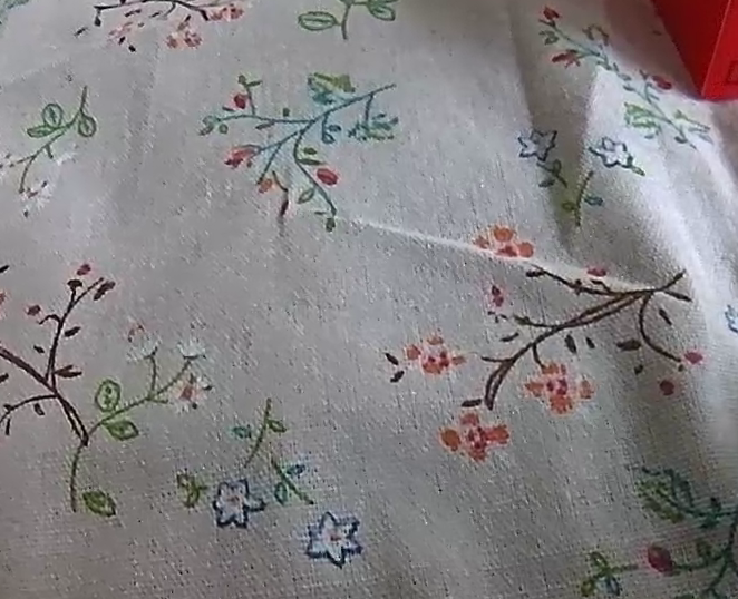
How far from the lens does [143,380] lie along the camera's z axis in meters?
0.16

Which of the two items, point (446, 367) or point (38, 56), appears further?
point (38, 56)

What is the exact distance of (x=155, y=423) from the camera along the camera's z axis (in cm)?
15.5

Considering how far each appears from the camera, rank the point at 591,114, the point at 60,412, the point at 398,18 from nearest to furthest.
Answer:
the point at 60,412, the point at 591,114, the point at 398,18

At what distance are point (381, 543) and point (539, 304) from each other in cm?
5.8

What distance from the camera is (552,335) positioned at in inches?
6.18

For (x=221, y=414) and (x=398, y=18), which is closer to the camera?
(x=221, y=414)

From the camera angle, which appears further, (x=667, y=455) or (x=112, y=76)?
(x=112, y=76)

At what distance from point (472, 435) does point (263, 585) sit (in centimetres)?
4.6

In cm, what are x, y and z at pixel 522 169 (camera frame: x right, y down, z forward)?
(3.4, -3.0, 18.1)

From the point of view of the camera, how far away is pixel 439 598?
130 millimetres

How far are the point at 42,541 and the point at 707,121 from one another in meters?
0.18

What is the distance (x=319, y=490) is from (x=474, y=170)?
80 mm

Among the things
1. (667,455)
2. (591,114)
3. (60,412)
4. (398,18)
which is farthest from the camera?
(398,18)

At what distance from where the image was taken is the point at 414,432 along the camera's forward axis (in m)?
0.15

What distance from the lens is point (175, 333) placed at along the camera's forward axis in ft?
0.55

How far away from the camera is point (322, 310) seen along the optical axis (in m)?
0.17

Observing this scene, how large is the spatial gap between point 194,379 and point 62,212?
0.220 feet

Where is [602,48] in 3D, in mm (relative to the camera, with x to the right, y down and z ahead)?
(57, -66, 199)

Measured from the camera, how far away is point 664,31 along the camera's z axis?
0.710 feet

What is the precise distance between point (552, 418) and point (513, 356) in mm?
15

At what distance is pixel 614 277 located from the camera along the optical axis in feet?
0.53

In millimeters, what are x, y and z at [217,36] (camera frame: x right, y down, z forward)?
(-45, -74, 220)
